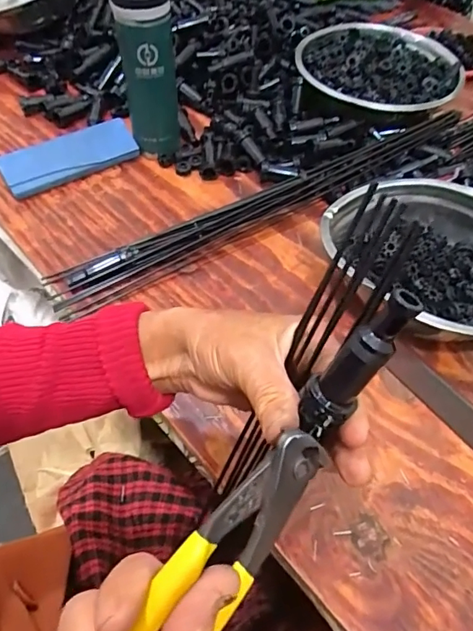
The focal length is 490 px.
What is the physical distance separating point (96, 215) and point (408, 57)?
490 millimetres

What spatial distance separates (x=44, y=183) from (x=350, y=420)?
509mm

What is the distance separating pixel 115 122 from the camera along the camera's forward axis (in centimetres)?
63.4

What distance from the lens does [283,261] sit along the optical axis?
1.856 ft

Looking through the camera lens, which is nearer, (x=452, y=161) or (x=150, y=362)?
(x=150, y=362)

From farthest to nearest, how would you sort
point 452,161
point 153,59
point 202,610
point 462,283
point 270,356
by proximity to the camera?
point 452,161
point 153,59
point 462,283
point 270,356
point 202,610

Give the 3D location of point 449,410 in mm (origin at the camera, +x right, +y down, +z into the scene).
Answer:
(184, 82, 423)

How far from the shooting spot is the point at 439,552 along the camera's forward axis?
358 mm

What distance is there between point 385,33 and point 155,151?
15.61 inches

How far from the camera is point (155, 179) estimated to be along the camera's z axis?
622mm

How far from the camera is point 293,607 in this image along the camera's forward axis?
2.093 ft

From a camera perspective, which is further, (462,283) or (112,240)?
(112,240)

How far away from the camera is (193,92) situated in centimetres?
70.4

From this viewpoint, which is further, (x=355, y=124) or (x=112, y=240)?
(x=355, y=124)

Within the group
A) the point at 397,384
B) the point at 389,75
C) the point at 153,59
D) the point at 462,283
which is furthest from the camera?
the point at 389,75

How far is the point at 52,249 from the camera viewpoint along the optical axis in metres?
0.54

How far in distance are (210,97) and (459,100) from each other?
1.228ft

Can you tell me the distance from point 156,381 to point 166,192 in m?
0.35

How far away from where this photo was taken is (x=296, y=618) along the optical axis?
2.070 feet

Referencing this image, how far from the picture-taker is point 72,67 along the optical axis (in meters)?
0.72

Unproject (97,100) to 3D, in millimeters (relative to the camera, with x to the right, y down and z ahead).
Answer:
(-199, -307, 708)

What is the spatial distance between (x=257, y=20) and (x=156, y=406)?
2.059ft

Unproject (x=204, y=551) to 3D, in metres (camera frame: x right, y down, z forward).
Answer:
(-0.013, 0.095, 0.198)
